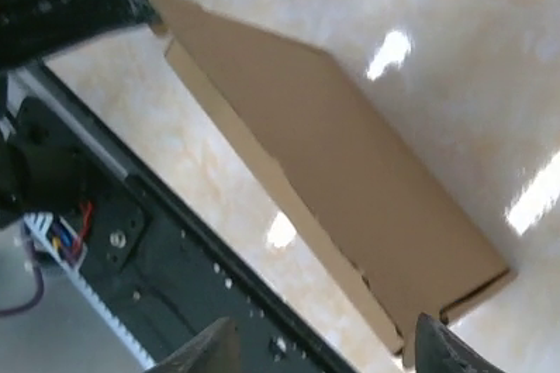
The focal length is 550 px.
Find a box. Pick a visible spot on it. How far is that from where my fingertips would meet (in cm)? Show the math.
Where the fingertips would meet: pixel (328, 326), depth ≈ 14.9 cm
Box: pixel (328, 190), depth ≈ 24.6 cm
Ahead = object depth - fingertip depth = 24.6 - 14.9 = 9.7 cm
Right of the fingertips ≈ -0.2 cm
Down from the fingertips ≈ -4.7 cm
Straight-line distance = √(ahead² + right² + down²) = √(9.7² + (-0.2)² + (-4.7)²) = 10.8 cm
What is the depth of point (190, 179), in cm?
45.9
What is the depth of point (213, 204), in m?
0.45
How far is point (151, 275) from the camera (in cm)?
48.2
